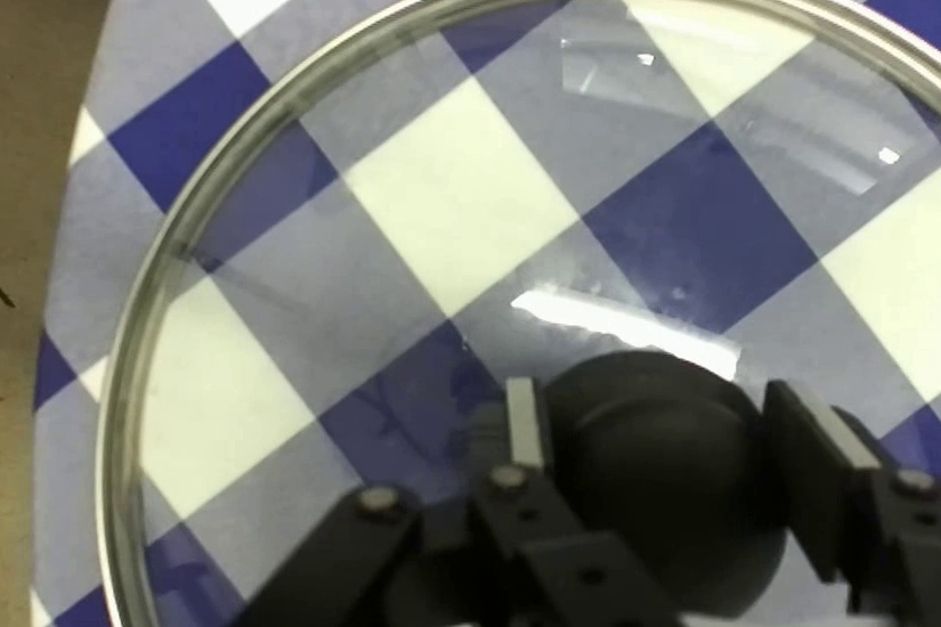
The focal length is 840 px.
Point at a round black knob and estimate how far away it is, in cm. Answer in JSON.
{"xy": [664, 475], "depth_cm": 15.0}
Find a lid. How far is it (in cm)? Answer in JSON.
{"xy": [475, 192], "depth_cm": 20.7}
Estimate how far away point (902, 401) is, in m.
0.21
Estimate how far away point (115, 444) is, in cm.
20.1
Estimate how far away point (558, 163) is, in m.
0.21
